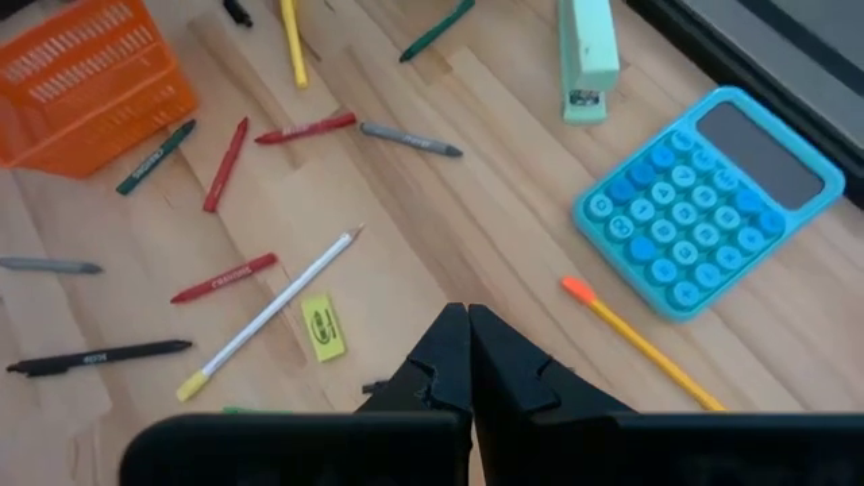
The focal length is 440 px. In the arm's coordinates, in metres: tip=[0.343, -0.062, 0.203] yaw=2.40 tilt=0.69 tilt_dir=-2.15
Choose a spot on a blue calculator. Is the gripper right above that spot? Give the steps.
Blue calculator: pixel (724, 184)
Spot straight below the gripper: (480, 365)
Offset right in the image ≈ 0.172 m
Offset up in the image ≈ 0.119 m
Image right, in the arm's axes = (cos(yaw), sin(yaw)) = (cos(2.40), sin(2.40)) = (-0.737, 0.675)
Image up, in the arm's axes = (-sin(yaw), cos(yaw)) = (-0.675, -0.737)
Move = offset right * image right + offset up * image up = 0.172 * (-0.737, 0.675) + 0.119 * (-0.675, -0.737) = (-0.207, 0.028) m
Goal = tip + move = (0.343, -0.062) + (-0.207, 0.028) = (0.136, -0.034) m
Length of the move = sqrt((-0.207)^2 + 0.028^2) = 0.209 m
Lined up (within 0.02 m)? 0.209 >= 0.02, so no
